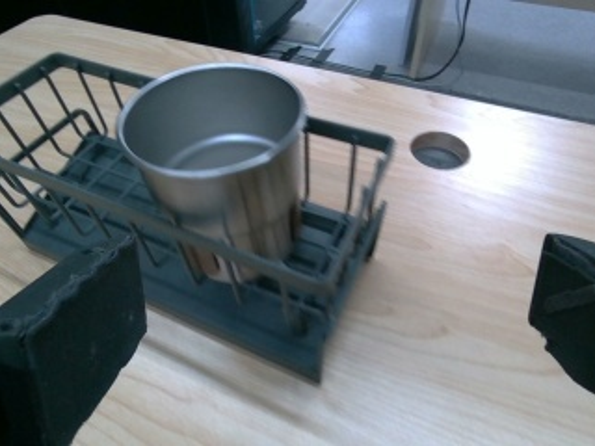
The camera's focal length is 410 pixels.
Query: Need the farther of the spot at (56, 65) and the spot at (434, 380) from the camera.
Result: the spot at (56, 65)
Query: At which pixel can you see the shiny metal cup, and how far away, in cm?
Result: (216, 186), 15 centimetres
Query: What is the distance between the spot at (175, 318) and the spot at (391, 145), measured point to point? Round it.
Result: 17 centimetres
